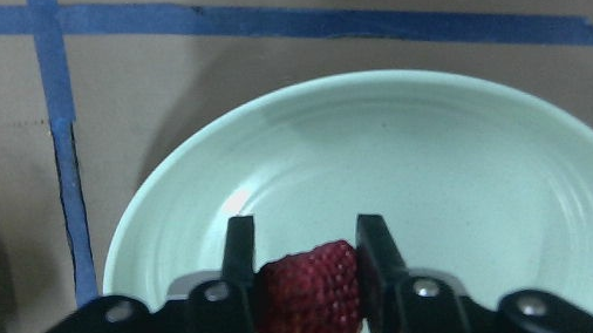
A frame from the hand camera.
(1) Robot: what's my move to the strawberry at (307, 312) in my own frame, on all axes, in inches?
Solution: left 0.1 inches, then down 0.1 inches, then back 1.2 inches
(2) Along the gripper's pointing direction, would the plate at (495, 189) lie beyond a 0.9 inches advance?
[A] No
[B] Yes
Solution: B
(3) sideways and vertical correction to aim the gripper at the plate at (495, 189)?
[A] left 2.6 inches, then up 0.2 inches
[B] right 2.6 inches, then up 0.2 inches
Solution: B
